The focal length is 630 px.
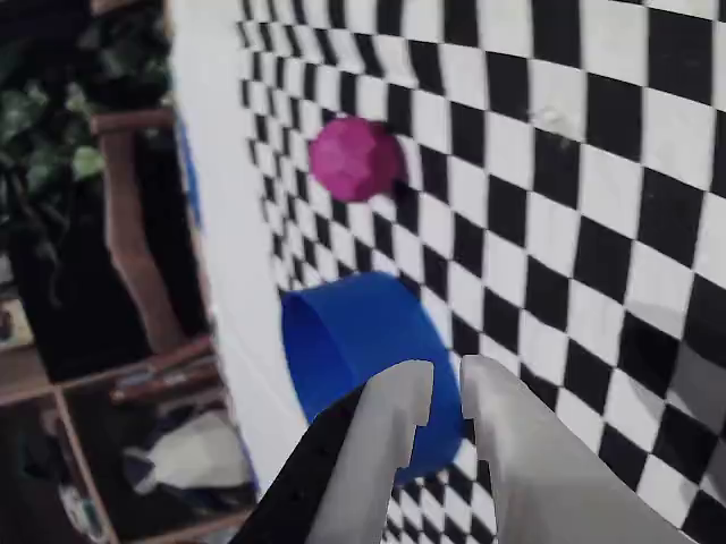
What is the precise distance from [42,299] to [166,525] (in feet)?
2.29

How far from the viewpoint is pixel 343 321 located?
0.24m

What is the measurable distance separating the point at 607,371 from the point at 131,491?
4.821ft

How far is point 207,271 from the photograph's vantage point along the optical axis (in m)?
0.63

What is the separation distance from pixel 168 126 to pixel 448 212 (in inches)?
27.17

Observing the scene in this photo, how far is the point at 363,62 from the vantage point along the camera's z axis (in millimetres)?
243

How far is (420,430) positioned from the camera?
0.24m

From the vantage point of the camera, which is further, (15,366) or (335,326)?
(15,366)

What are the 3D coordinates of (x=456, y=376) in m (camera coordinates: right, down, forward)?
(0.020, 0.044, 0.249)

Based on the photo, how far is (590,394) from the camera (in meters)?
0.18

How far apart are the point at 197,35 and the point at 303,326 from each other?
10.78 inches

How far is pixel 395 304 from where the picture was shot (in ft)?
0.84

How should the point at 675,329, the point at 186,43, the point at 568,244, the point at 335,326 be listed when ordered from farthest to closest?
the point at 186,43 → the point at 335,326 → the point at 568,244 → the point at 675,329

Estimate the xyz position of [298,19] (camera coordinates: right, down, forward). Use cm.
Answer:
(-5.3, -12.0, 27.7)

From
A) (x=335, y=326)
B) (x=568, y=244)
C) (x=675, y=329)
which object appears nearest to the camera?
(x=675, y=329)

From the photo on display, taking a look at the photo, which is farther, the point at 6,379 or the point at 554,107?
the point at 6,379

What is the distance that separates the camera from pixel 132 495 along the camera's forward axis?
131.7 centimetres

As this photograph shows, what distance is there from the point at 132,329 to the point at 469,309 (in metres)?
1.10

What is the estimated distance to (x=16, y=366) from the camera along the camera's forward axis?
1.17 m

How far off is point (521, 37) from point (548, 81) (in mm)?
15

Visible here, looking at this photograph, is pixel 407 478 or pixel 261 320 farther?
pixel 261 320

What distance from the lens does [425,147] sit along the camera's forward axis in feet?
0.73

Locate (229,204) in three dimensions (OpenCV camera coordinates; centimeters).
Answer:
(-14.2, -5.1, 47.9)
